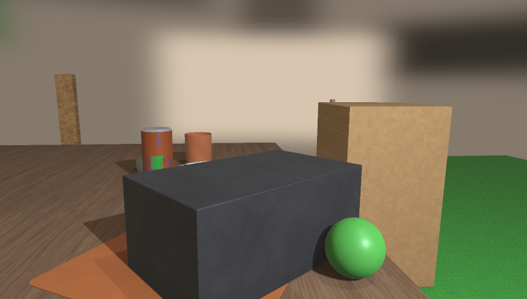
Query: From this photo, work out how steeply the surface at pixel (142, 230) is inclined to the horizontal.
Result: About 90 degrees.
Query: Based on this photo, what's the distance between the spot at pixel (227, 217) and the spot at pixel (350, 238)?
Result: About 0.14 meters.
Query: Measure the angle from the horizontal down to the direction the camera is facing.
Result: About 10 degrees.
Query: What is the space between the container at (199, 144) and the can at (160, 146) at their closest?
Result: About 0.11 meters.
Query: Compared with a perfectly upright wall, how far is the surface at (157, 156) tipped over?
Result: About 0 degrees.
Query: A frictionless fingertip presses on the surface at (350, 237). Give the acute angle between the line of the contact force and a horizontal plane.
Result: About 41 degrees.
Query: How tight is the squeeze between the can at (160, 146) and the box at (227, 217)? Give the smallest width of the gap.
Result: About 0.30 meters.
